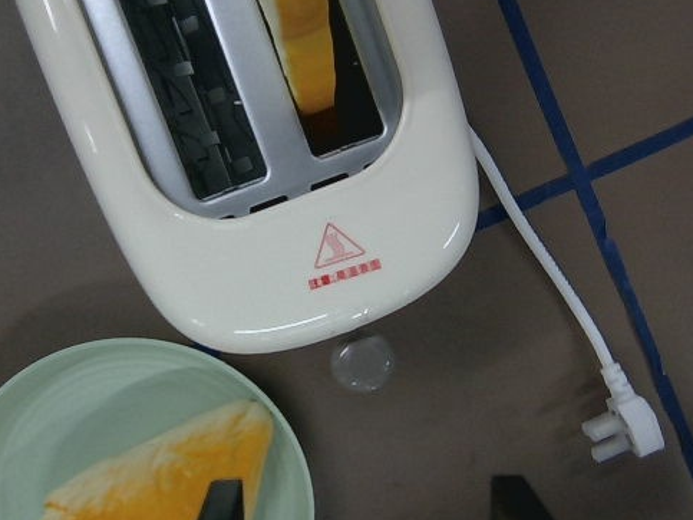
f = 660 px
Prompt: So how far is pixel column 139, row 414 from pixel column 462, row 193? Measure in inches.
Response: 9.4 inches

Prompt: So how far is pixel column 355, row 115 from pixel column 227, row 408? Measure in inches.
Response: 7.6 inches

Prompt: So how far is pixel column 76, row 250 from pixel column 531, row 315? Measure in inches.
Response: 10.4 inches

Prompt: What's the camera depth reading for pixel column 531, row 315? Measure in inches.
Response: 15.5 inches

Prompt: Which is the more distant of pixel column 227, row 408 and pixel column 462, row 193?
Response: pixel column 227, row 408

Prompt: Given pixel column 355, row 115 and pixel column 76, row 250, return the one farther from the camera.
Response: pixel column 76, row 250

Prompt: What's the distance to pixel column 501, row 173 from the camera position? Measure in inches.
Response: 15.2 inches

